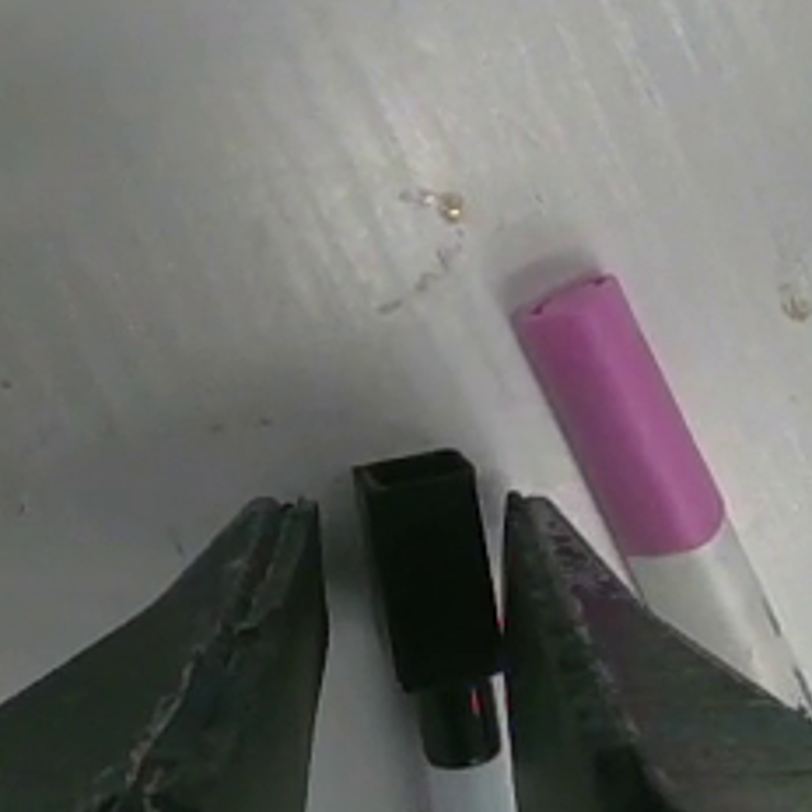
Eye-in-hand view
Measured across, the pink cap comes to 1.3cm.
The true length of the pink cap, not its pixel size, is 3.1cm.
